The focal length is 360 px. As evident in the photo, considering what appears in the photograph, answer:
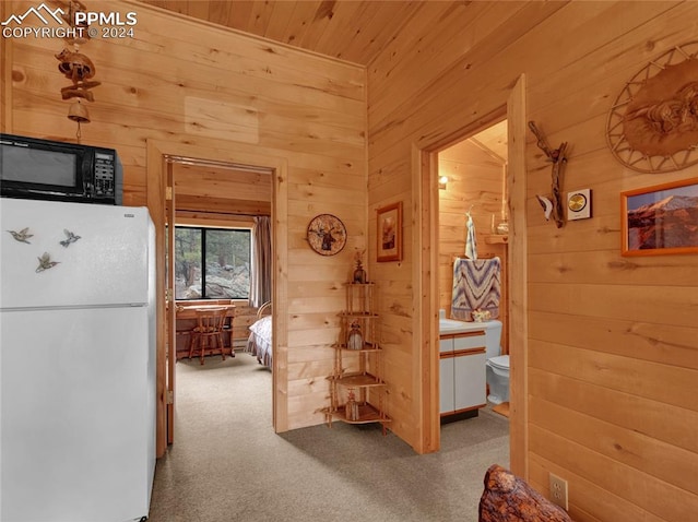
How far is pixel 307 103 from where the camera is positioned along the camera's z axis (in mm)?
3051

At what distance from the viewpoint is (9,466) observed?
61.3 inches

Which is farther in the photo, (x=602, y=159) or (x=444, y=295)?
(x=444, y=295)

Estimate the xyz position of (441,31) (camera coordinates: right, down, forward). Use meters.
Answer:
(0.61, -1.52, 2.36)

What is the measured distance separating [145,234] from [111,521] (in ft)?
4.62

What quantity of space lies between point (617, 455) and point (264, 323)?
13.2ft

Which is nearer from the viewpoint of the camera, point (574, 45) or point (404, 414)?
point (574, 45)

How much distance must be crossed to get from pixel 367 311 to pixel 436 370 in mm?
823

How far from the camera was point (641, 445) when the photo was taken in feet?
4.34

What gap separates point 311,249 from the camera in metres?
3.04

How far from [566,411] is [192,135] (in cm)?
290

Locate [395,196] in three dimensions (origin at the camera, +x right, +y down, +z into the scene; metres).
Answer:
(0.37, -0.52, 2.85)

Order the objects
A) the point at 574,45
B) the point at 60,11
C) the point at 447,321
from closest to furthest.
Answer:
the point at 574,45 < the point at 60,11 < the point at 447,321

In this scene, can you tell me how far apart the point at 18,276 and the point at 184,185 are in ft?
13.4

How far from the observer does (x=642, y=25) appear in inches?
52.7

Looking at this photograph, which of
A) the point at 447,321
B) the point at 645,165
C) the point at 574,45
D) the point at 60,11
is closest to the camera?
the point at 645,165

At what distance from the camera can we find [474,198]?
148 inches

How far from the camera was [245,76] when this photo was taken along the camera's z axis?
2.84 m

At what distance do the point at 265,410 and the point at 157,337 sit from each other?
1310 mm

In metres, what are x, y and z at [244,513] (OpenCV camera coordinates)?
(-0.57, 1.37, 1.93)

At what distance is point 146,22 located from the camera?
2563mm

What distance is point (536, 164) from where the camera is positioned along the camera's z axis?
174 cm

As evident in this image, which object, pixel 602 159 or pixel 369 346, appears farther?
pixel 369 346
